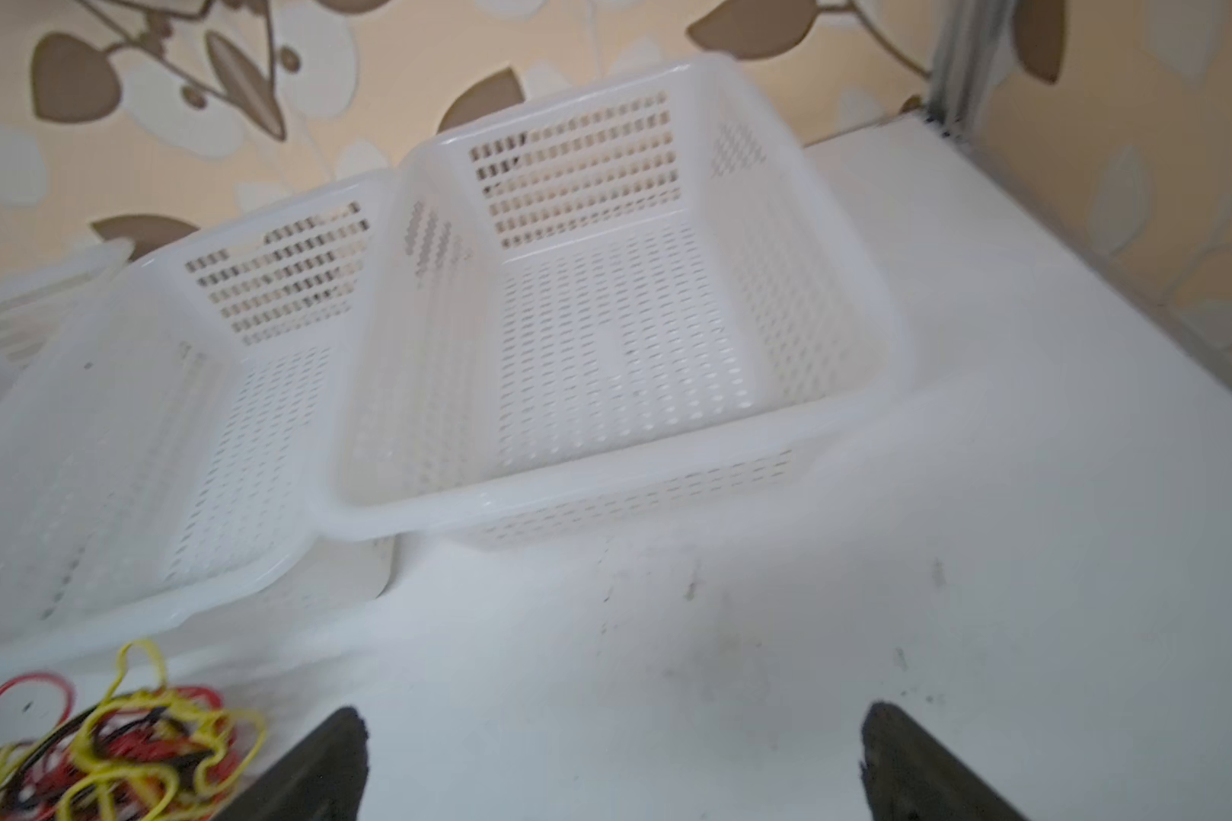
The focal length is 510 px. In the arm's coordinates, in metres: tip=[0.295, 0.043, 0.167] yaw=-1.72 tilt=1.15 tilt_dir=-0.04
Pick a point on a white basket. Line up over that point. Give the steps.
White basket: at (634, 321)
Where the gripper would land: (699, 815)
Gap right in the image ≈ -0.013 m
Gap up in the image ≈ 0.287 m
Image right, in the arm's axes = (cos(yaw), sin(yaw)) = (cos(-1.72), sin(-1.72)) = (-0.149, -0.989)
Image up, in the arm's axes = (-sin(yaw), cos(yaw)) = (0.989, -0.149)
Move = gap right * image right + gap up * image up = -0.013 * (-0.149, -0.989) + 0.287 * (0.989, -0.149) = (0.286, -0.030) m
Goal = tip + move = (0.295, 0.043) + (0.286, -0.030) = (0.581, 0.013) m
Length of the move = sqrt(0.286^2 + (-0.030)^2) = 0.288 m
Already lined up (within 0.02 m)? 0.288 >= 0.02, so no
